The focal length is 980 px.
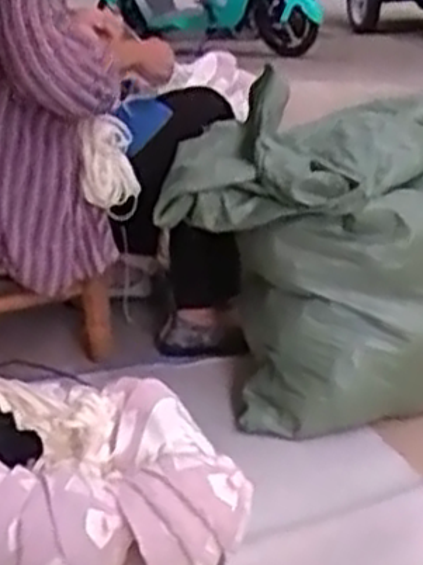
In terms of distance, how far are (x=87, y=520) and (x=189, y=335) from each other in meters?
0.686

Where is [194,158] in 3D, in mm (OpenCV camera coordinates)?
(-22, -172, 1399)

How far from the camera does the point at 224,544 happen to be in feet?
3.551

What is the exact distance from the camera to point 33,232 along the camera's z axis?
1520 mm

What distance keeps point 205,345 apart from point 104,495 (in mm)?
679

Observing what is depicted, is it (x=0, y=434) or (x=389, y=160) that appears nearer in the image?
(x=0, y=434)

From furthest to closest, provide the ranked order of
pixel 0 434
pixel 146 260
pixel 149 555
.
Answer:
pixel 146 260 > pixel 0 434 > pixel 149 555

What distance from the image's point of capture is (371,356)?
1.425 m

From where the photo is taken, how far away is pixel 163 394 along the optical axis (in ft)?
4.014

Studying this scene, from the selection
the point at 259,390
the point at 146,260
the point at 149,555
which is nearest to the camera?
the point at 149,555

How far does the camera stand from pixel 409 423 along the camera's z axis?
61.89 inches

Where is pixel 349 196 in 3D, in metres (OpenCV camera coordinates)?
(0.179, -0.112, 1.279)

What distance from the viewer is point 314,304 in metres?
1.423

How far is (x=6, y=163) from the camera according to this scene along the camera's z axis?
147.6 cm

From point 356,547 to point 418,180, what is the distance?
0.570 meters

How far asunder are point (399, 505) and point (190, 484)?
1.055ft

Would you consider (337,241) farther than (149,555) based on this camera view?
Yes

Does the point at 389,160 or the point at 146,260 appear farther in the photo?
the point at 146,260

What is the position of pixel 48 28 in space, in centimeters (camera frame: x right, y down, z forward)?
(-20.9, -32.8, 133.8)

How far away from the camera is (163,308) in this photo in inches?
75.70

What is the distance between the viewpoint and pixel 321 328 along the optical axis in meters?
1.435

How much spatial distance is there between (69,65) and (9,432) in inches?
19.69

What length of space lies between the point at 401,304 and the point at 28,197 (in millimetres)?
574
